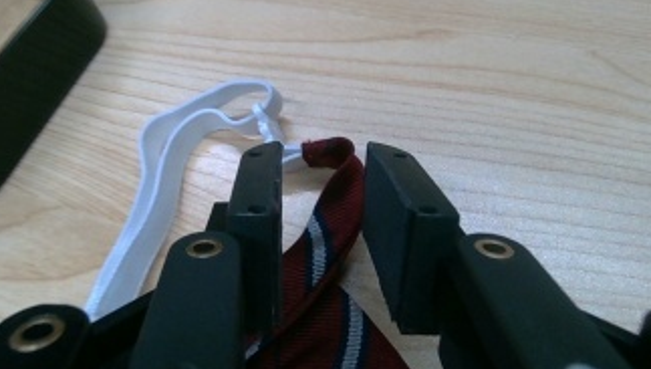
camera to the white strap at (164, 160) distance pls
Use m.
Estimated at 0.13 m.
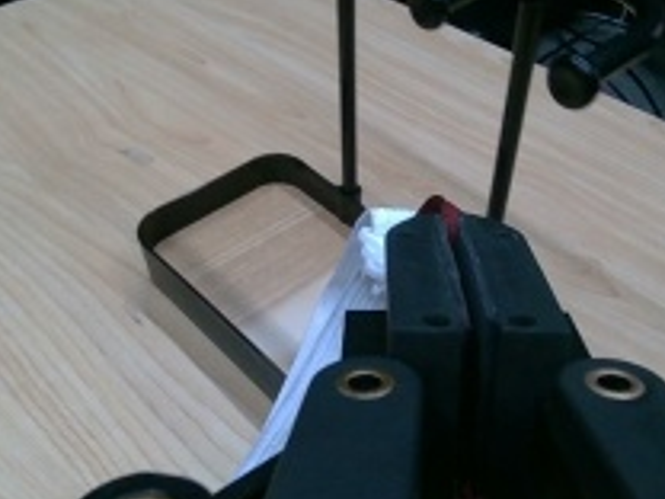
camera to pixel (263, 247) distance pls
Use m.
Estimated at 0.37 m.
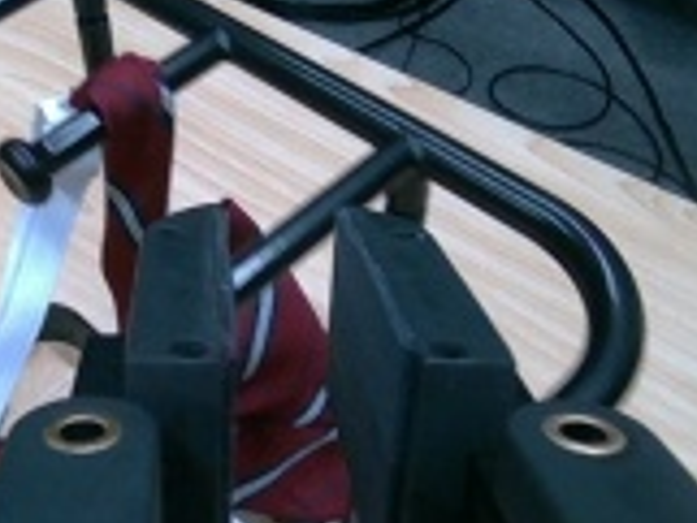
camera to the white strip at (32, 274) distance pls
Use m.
Estimated at 0.22 m.
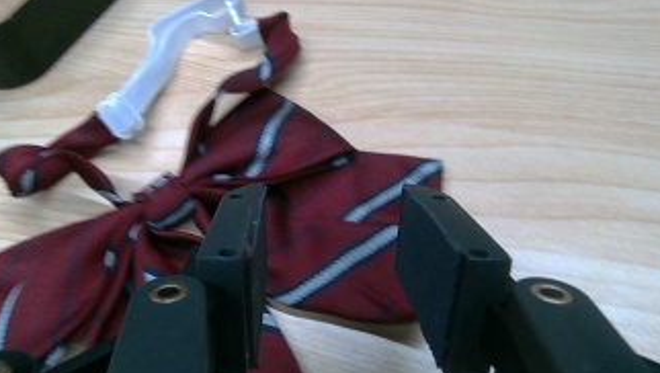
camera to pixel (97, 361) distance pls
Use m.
Estimated at 0.06 m.
